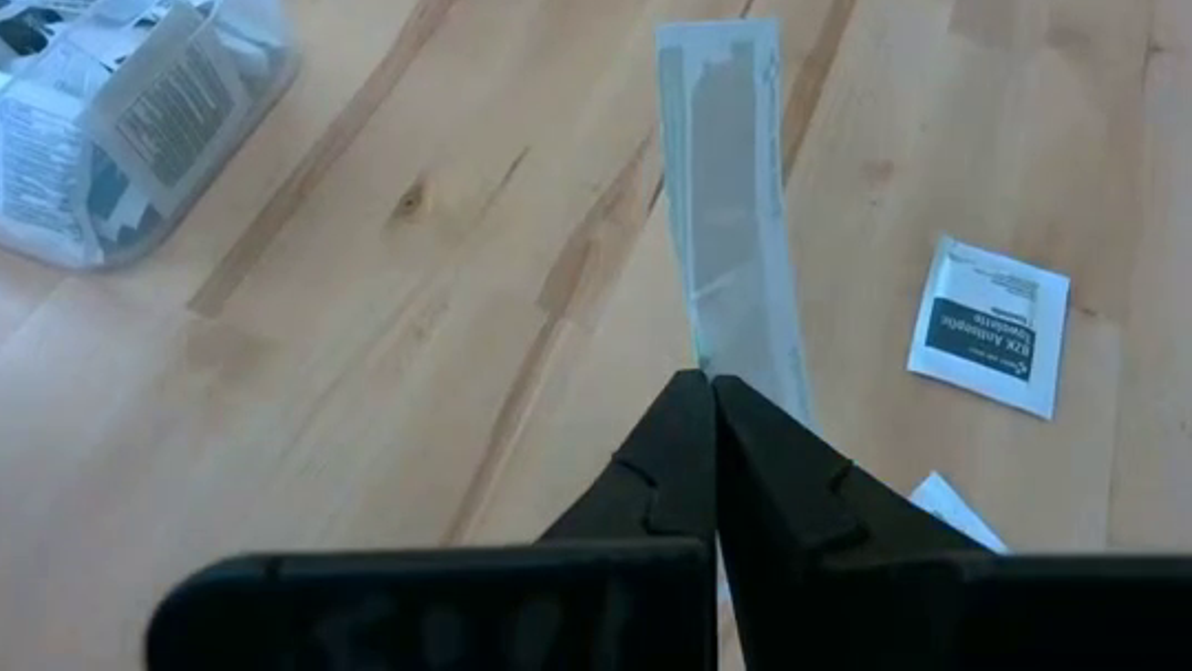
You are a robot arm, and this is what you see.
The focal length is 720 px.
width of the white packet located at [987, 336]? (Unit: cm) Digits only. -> 4.9
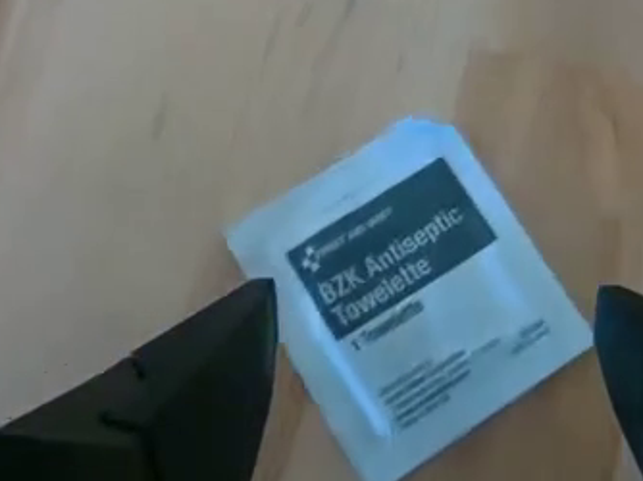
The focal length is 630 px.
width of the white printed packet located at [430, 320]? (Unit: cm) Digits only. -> 5.2
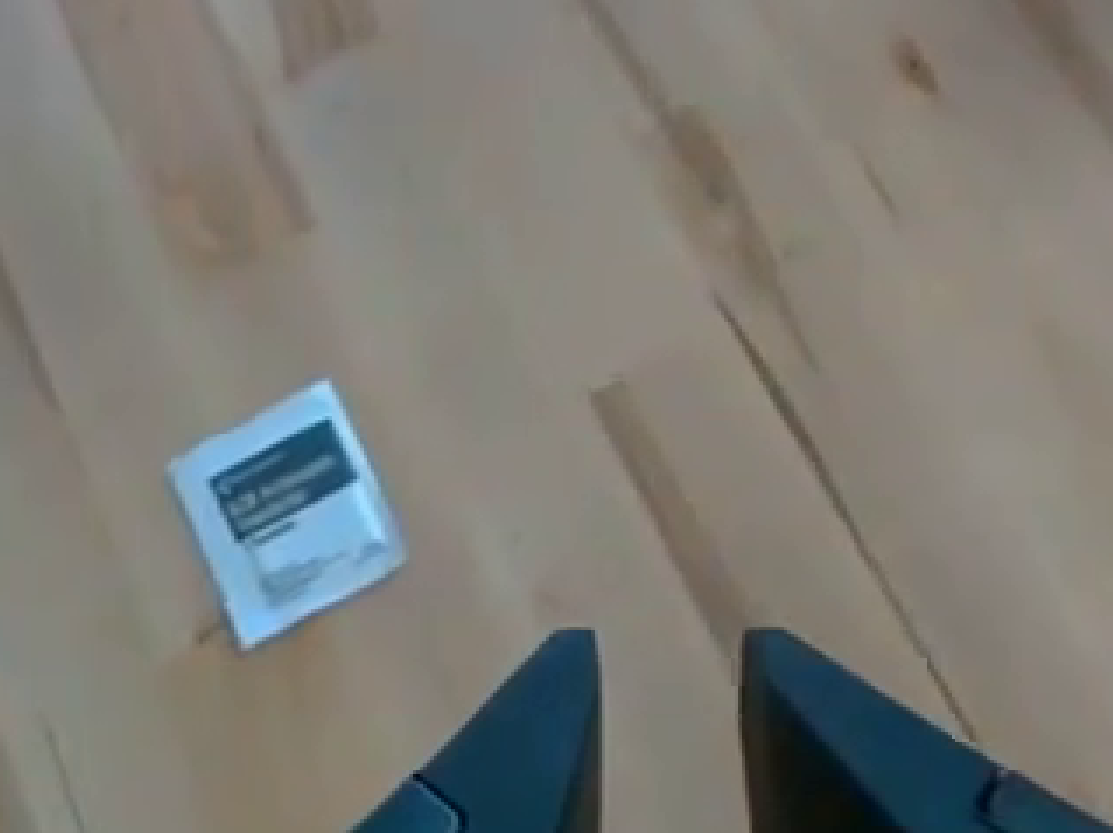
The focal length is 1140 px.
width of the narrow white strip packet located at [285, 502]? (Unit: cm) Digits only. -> 5.0
